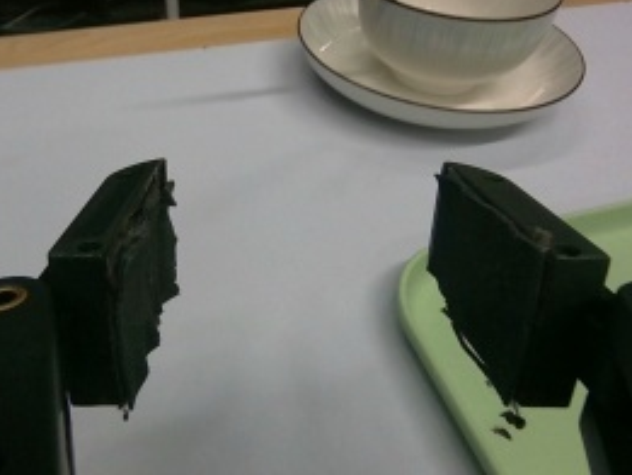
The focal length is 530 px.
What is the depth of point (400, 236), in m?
0.251
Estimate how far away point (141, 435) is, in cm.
17.8
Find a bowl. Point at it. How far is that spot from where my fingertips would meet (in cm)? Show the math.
Where the fingertips would meet: at (299, 219), depth ≈ 11.4 cm
Bowl: at (463, 23), depth ≈ 27.1 cm
Forward = object depth - fingertip depth = 27.1 - 11.4 = 15.7 cm
Right of the fingertips ≈ 9.8 cm
Down from the fingertips ≈ -9.1 cm
Total distance = √(forward² + right² + down²) = √(15.7² + 9.8² + (-9.1)²) = 20.6 cm
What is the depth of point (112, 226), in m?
0.078
